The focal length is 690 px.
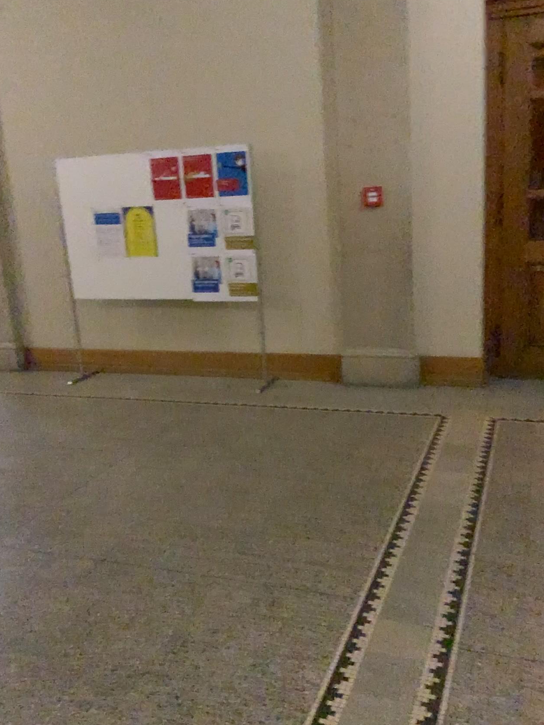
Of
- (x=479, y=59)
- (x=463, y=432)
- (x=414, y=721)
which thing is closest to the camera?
(x=414, y=721)

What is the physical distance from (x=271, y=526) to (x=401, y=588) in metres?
0.78

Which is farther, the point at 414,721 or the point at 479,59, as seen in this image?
the point at 479,59

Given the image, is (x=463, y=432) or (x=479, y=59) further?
(x=479, y=59)

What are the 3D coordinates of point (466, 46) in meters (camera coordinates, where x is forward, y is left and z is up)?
(4.87, -1.38, 2.25)

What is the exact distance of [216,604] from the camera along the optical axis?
272 cm

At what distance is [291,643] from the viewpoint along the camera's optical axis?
96.3 inches

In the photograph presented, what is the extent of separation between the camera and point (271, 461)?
4108 millimetres

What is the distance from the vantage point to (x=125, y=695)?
2263 mm

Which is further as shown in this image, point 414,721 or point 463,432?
point 463,432

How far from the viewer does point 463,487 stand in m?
3.60

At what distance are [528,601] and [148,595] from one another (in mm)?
1479

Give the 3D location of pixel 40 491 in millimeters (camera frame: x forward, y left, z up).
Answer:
(3912, 1291, -720)

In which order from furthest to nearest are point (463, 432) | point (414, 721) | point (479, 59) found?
point (479, 59)
point (463, 432)
point (414, 721)

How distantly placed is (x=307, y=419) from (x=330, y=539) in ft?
5.60

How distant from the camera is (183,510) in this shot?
11.6 feet

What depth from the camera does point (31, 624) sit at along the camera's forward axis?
2.68m

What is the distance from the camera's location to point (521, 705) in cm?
209

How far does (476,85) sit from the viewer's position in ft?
16.0

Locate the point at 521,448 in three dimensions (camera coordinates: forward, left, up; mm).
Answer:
(4044, -1466, -508)

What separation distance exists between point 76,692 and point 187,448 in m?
2.18

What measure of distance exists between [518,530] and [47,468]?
2.71 meters

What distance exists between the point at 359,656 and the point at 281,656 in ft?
0.87
